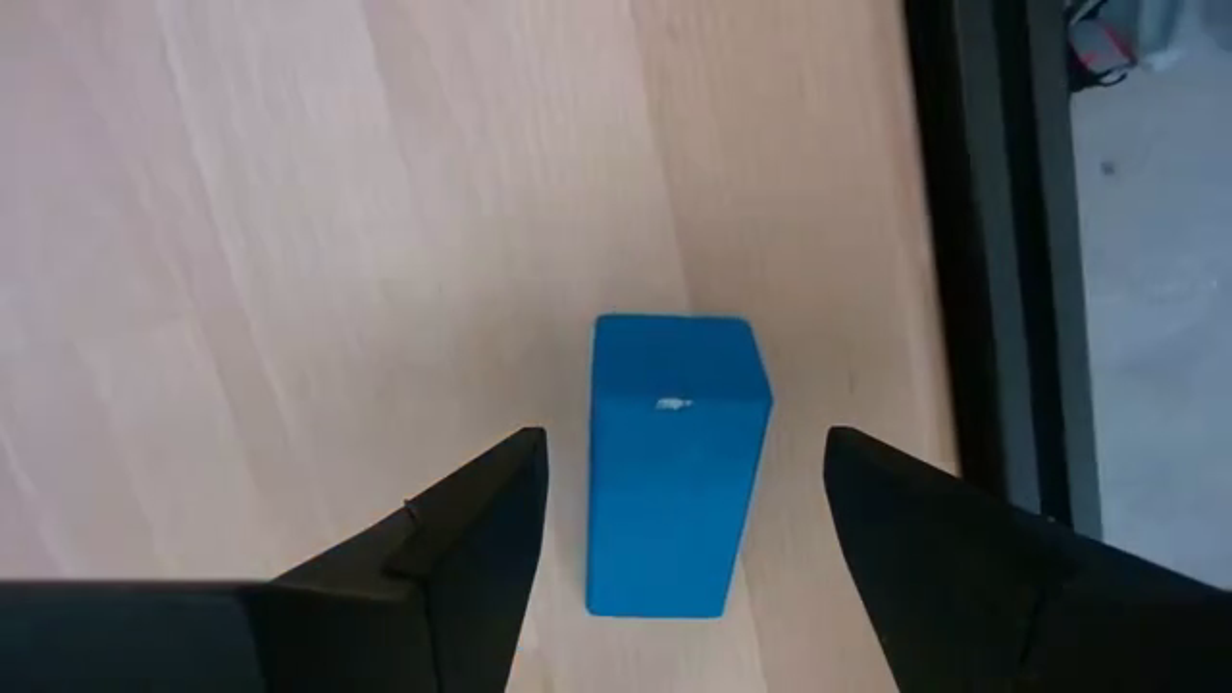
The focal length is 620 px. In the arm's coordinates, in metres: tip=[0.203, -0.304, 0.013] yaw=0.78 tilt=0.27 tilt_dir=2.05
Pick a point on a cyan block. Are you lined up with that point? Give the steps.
Cyan block: pixel (682, 401)
Going straight down, the gripper lands at: (674, 452)
Error right in the picture ≈ 0.001 m
Error up in the picture ≈ 0.011 m
Picture right, in the arm's axes = (cos(yaw), sin(yaw)) = (cos(0.78), sin(0.78)) = (0.711, 0.703)
Picture up, in the arm's axes = (-sin(yaw), cos(yaw)) = (-0.703, 0.711)
Move = error right × picture right + error up × picture up = 0.001 × (0.711, 0.703) + 0.011 × (-0.703, 0.711) = (-0.007, 0.009) m
Goal = tip + move = (0.203, -0.304) + (-0.007, 0.009) = (0.196, -0.295) m
Distance to move = √((-0.007)² + 0.009²) = 0.011 m
Lined up (within 0.02 m)? 0.011 < 0.02, so yes
